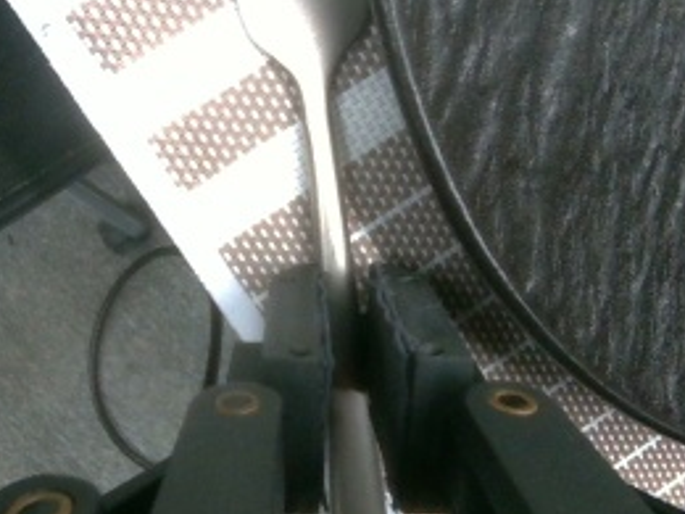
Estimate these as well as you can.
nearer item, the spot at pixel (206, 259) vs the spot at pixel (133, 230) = The spot at pixel (206, 259)
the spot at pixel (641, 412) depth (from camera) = 103 mm
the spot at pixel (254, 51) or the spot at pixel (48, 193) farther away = The spot at pixel (48, 193)
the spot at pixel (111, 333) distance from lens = 673 mm
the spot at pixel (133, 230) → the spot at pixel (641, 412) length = 604 mm
